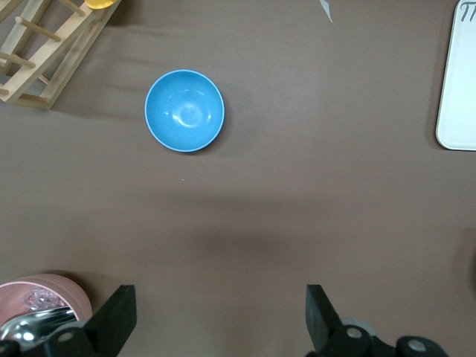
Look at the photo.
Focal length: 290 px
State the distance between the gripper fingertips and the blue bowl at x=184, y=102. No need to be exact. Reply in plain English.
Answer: The blue bowl at x=184, y=102 lies roughly 16 inches from the fingertips.
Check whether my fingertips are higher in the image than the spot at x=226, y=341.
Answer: Yes.
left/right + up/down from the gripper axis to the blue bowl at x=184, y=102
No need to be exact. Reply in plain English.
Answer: In the gripper's own frame, pointing the fingers straight at the blue bowl at x=184, y=102 calls for a shift of 4 inches to the left and 7 inches up.
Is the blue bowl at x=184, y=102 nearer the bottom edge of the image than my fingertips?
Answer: No.
